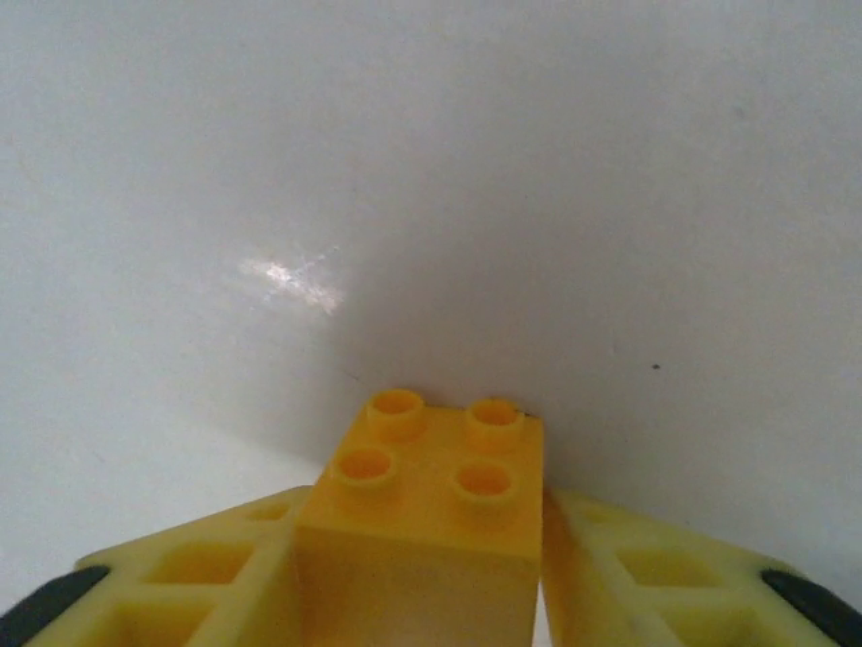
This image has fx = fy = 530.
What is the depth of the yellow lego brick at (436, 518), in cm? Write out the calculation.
Physical size ≈ 3.2 cm
Opposite edges: (298, 518), (540, 518)
Size in pixels = 540 − 298 = 242 px
Depth = focal length × physical size ÷ size in pixels = 530 × 3.2 ÷ 242 = 7.0 cm
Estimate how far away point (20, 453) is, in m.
0.12
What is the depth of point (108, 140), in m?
0.09
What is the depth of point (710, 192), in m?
0.07
